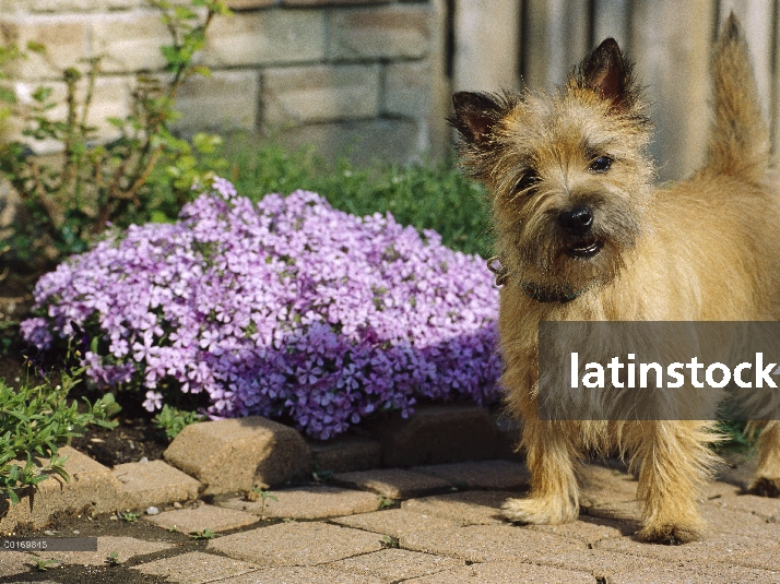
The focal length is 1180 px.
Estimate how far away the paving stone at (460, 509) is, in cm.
387.7
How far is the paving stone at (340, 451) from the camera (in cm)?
427.1
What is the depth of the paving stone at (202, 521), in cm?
365.2
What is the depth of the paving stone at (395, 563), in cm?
326.2
